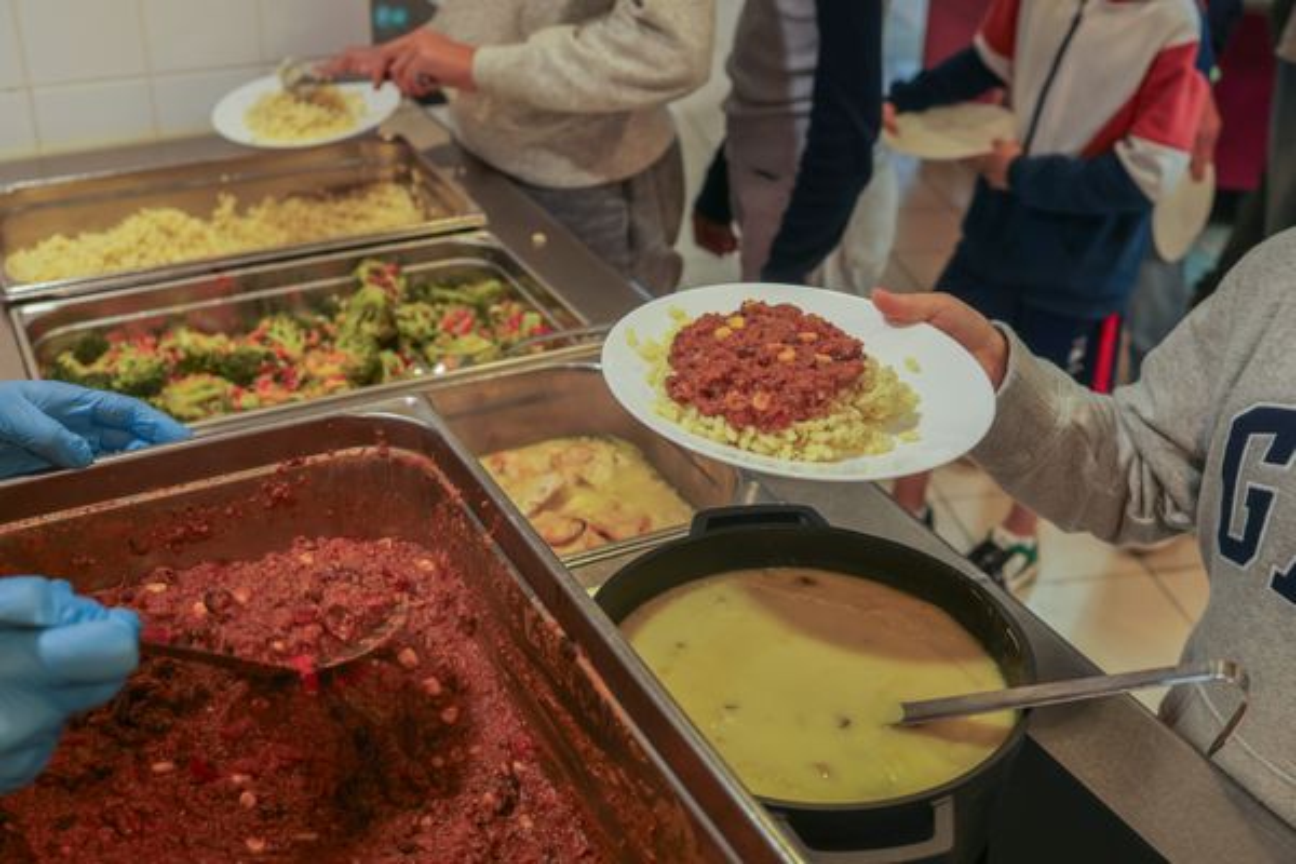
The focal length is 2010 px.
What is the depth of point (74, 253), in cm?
183.0
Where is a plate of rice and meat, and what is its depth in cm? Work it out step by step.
Position in the image: (798, 383)
Opposite edges: (603, 353), (992, 413)
Apparent span = sqrt((992 - 603)^2 + (413 - 353)^2) = 394 px
True span: about 25.4 cm
Depth = focal length * true span / apparent span = 2010 * 25.4 / 394 = 129.6 cm
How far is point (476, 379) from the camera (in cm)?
157.3
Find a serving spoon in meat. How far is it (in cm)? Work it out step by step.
Position in the image: (286, 666)
Opposite edges: (145, 655), (402, 627)
Apparent span = sqrt((402 - 145)^2 + (655 - 627)^2) = 259 px
True span: about 15.2 cm
Depth = focal length * true span / apparent span = 2010 * 15.2 / 259 = 118.0 cm
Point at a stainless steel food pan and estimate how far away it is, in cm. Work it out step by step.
Position in the image: (273, 297)
Opposite edges: (14, 327), (575, 309)
Apparent span = sqrt((575 - 14)^2 + (327 - 309)^2) = 561 px
True span: about 50.9 cm
Depth = focal length * true span / apparent span = 2010 * 50.9 / 561 = 182.4 cm
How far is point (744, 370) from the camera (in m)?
1.282
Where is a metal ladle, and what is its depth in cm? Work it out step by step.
Position in the image: (1083, 692)
Opposite edges: (901, 709), (1247, 679)
Apparent span = sqrt((1247 - 901)^2 + (709 - 679)^2) = 347 px
True span: about 19.5 cm
Depth = focal length * true span / apparent span = 2010 * 19.5 / 347 = 113.0 cm
